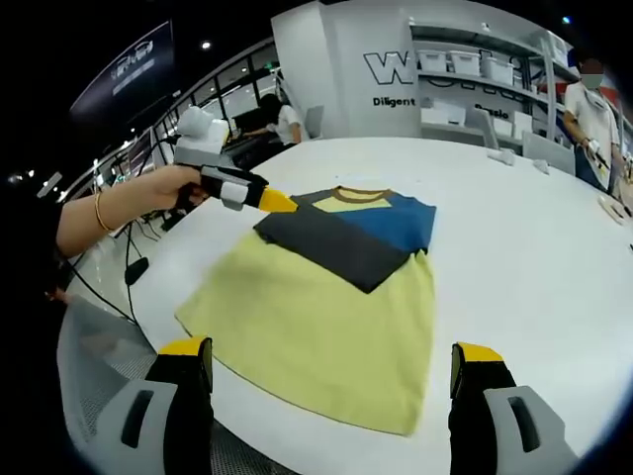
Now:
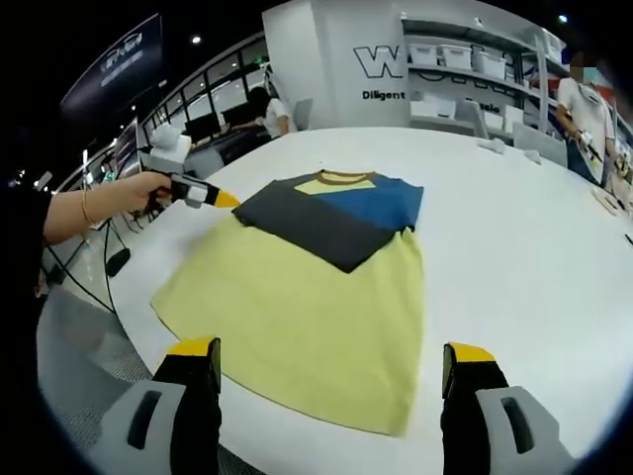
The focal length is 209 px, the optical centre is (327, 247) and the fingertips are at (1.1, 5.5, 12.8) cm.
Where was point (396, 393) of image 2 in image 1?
[408, 399]
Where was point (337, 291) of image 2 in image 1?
[356, 309]
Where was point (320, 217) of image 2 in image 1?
[339, 236]
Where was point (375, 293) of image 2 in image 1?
[391, 313]
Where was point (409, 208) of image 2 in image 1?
[423, 228]
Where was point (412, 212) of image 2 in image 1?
[426, 232]
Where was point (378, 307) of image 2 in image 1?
[393, 325]
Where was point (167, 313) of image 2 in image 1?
[194, 326]
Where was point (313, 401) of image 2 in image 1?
[331, 405]
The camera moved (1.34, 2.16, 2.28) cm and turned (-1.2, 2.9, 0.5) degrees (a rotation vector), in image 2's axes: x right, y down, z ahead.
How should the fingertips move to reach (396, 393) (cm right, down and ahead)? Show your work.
In image 1: (408, 399)
Lens distortion: too large to triangulate
Estimated depth: about 12.9 cm
Right of the camera: about 5.4 cm
Down from the camera: about 11.5 cm
Offset = (right, down, depth) - fingertips = (5.4, 11.5, 12.9) - (1.1, 5.5, 12.8) = (4.3, 6.0, 0.1) cm
Is that point where the fingertips would close? no
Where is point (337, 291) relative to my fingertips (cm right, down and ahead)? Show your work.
In image 1: (356, 309)
Lens distortion: too large to triangulate
Estimated depth: about 21.6 cm
Right of the camera = (x - centre x) * depth / focal length = (337 - 327) * 21.6 / 209 = 1.0 cm
Down from the camera = (y - centre y) * depth / focal length = (291 - 247) * 21.6 / 209 = 4.5 cm
Offset = (right, down, depth) - fingertips = (1.0, 4.5, 21.6) - (1.1, 5.5, 12.8) = (-0.1, -1.0, 8.8) cm
Is that point where the fingertips would close? no
